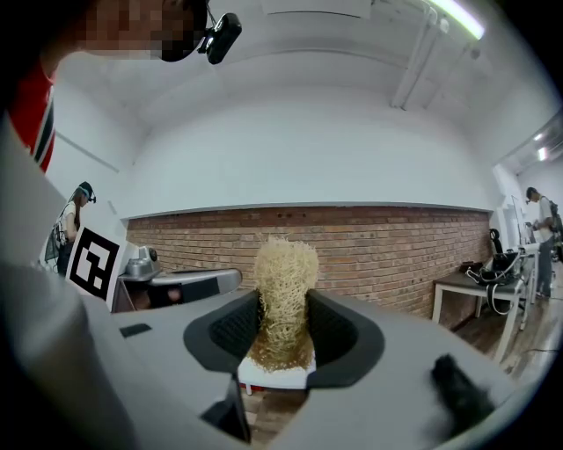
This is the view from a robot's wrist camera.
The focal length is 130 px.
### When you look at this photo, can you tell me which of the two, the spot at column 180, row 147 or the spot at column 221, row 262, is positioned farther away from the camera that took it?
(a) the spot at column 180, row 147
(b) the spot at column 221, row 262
a

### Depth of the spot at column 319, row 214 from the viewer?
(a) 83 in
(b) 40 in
b

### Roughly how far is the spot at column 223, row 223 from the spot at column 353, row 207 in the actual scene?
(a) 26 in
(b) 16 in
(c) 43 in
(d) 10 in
c

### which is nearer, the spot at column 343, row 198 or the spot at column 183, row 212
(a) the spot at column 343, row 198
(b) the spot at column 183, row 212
a

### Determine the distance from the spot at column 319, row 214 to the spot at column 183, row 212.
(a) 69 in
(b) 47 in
b

